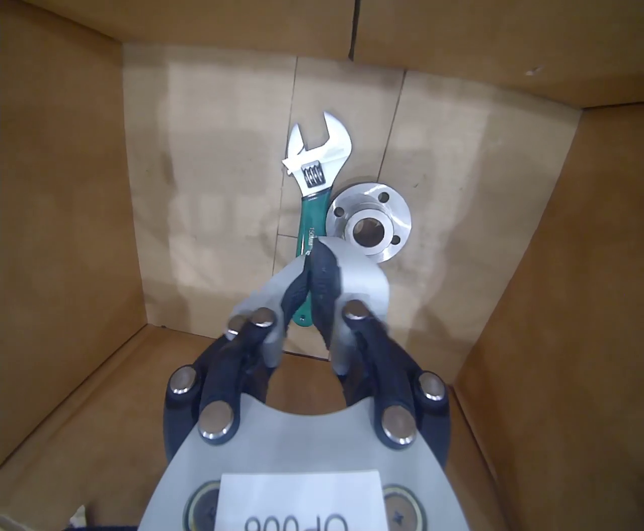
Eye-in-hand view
the spot at (345, 79) or the spot at (201, 188) in front	The spot at (345, 79).
point-to-point distance the spot at (345, 79)–the spot at (201, 188)	304 mm.
